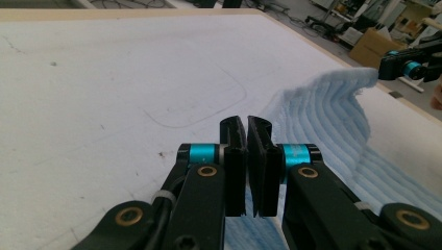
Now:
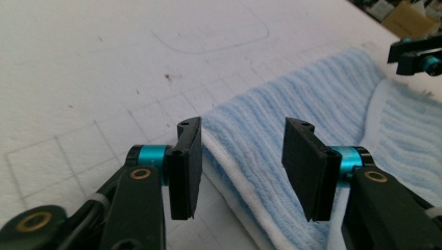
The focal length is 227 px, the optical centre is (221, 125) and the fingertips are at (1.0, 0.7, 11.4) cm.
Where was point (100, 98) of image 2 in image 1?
[106, 185]
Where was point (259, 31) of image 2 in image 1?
[237, 94]
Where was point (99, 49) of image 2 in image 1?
[102, 137]
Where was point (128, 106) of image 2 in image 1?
[130, 189]
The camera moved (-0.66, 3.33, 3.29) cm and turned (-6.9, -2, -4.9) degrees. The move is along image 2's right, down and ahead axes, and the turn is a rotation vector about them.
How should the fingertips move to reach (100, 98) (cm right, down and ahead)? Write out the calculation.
Match in image 1: (106, 185)
Lens distortion: small
Corrected for the turn = (106, 185) rotated by (6.9, 2, 4.9) degrees = (115, 147)
Disparity in y = 147 - 98 = 49 px
Pixels from centre = 147 - 125 = 22 px
Depth = (focal length * move down - pixels from centre * move ahead) / disparity = (227 * 3.33 - 22 * 3.29) / 49 = (755.91 - 72.38) / 49 = 683.53 / 49 = 13.9 cm
Right of the camera = (x - centre x) * depth / focal length = (100 - 221) * 13.9 / 227 = -7.4 cm
Down from the camera = (y - centre y) * depth / focal length = (98 - 125) * 13.9 / 227 = -1.7 cm
Offset = (right, down, depth) - fingertips = (-7.4, -1.7, 13.9) - (1.0, 0.7, 11.4) = (-8.4, -2.4, 2.5) cm
Would the fingertips close on that exact spot? no
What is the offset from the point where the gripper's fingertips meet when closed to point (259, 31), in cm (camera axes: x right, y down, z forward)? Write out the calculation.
Match in image 1: (237, 94)
Lens distortion: small
Corrected for the turn = (237, 94) rotated by (6.9, 2, 4.9) degrees = (249, 67)
Disparity in y = 67 - 31 = 36 px
Pixels from centre = 67 - 125 = -58 px
Depth = (focal length * move down - pixels from centre * move ahead) / disparity = (227 * 3.33 - (-58) * 3.29) / 36 = (755.91 - (-190.82)) / 36 = 946.73 / 36 = 26.3 cm
Right of the camera = (x - centre x) * depth / focal length = (259 - 221) * 26.3 / 227 = 4.4 cm
Down from the camera = (y - centre y) * depth / focal length = (31 - 125) * 26.3 / 227 = -10.9 cm
Offset = (right, down, depth) - fingertips = (4.4, -10.9, 26.3) - (1.0, 0.7, 11.4) = (3.4, -11.6, 14.9) cm
Would the fingertips close on that exact spot? no
